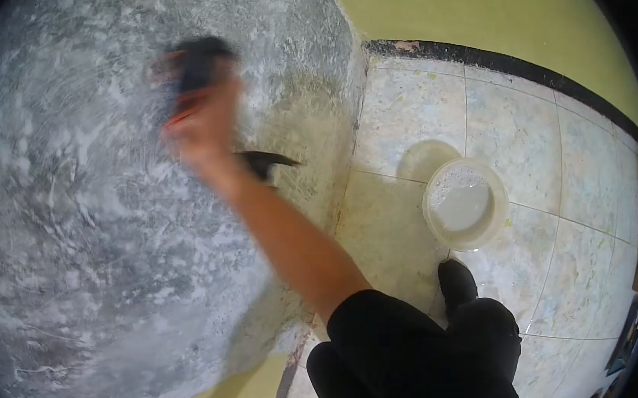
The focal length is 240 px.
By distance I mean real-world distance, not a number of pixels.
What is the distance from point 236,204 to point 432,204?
0.464 metres

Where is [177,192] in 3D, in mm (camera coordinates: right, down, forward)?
(-181, -11, 263)

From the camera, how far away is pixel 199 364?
1.076 ft

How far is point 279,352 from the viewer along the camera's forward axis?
622mm

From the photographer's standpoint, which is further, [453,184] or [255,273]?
[453,184]

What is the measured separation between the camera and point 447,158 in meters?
0.643

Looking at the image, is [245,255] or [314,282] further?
[245,255]

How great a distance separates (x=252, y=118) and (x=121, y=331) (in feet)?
1.259

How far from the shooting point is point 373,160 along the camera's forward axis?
73.8 cm

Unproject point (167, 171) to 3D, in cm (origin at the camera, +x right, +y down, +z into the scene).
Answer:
(-18.5, -3.7, 24.5)

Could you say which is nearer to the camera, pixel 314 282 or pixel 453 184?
pixel 314 282

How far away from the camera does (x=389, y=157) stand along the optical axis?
2.330 feet

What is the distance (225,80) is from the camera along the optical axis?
264 millimetres

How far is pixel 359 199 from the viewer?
75.0 cm

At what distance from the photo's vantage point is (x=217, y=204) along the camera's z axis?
329 mm

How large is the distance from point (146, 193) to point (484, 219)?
0.680 m

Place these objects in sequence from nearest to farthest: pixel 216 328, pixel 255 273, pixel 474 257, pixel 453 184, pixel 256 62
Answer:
pixel 256 62 → pixel 216 328 → pixel 255 273 → pixel 453 184 → pixel 474 257

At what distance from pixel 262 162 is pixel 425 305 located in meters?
0.626

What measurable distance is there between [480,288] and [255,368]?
699 millimetres

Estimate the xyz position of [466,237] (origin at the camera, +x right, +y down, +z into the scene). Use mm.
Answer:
(373, 90, 500)

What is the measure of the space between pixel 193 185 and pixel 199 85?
0.135 m

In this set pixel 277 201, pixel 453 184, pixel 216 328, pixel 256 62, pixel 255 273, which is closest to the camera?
pixel 277 201

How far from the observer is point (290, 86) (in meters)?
0.418
